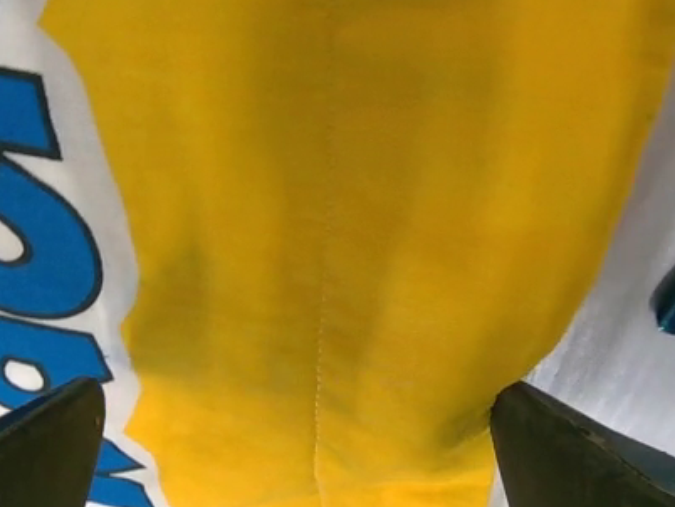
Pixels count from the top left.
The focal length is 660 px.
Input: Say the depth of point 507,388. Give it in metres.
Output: 0.140
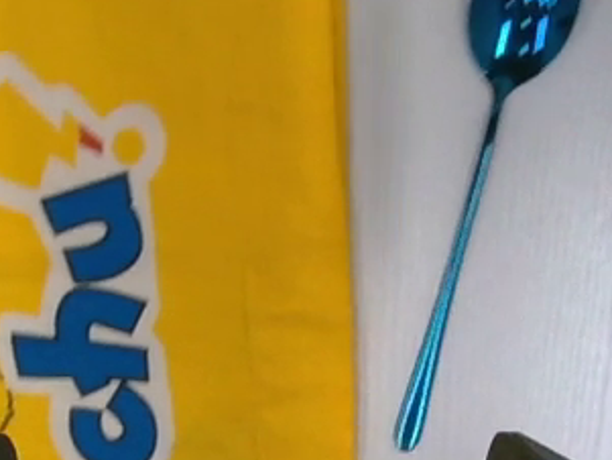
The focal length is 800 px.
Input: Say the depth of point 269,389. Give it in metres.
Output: 0.350
